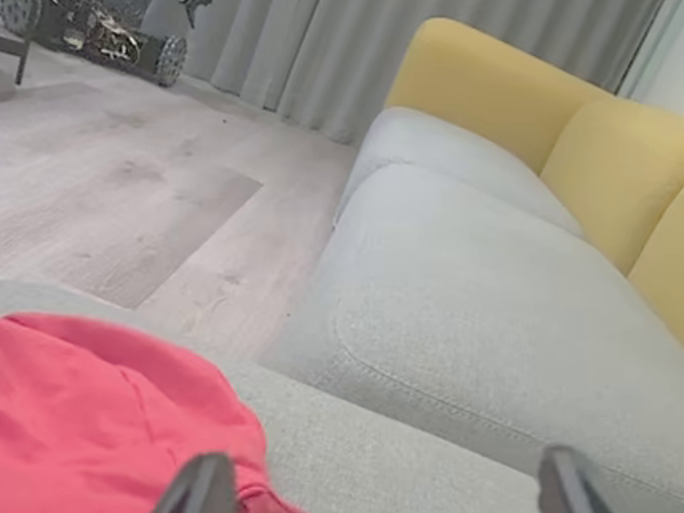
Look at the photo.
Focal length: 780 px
From where the camera stands, is the surface at [77, 266] or the surface at [612, 125] closer? the surface at [77, 266]
Quick one: depth of the surface at [99, 146] in cm? Roughly is fine. Write numbers in words. two hundred seventeen centimetres
What is the distance between the camera and the surface at [363, 3] in cm? Roughly is fine. Write numbers in words. three hundred seventy centimetres
how far is it the surface at [612, 125] to the surface at [218, 123]
(Unit: cm) Roughly is fine. Write numbers in words. one hundred forty-six centimetres
Given 100 centimetres, is the surface at [624, 430] nearer the camera than that? yes
Measure the straight-line distance from the surface at [99, 146] to the surface at [624, 430]. (Unit: cm) Roughly is fine. Write numbers in words. one hundred seventy-eight centimetres
So how far is the surface at [596, 103] from the surface at [363, 3] in cm? Roughly is fine. Write numbers in words. one hundred forty-three centimetres
